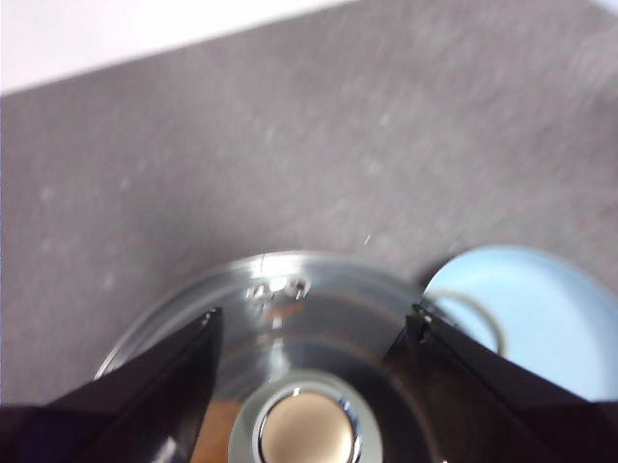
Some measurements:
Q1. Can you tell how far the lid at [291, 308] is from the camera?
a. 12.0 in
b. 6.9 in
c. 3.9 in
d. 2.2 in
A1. a

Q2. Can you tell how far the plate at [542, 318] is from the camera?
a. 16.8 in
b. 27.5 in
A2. a

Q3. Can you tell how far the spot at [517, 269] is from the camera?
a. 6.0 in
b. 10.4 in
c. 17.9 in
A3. c

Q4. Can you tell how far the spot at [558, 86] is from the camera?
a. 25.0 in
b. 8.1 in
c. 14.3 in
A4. a

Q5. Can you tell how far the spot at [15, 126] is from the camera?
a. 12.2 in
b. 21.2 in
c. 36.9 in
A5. b

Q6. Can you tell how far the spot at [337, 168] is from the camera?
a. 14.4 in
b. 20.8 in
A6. b

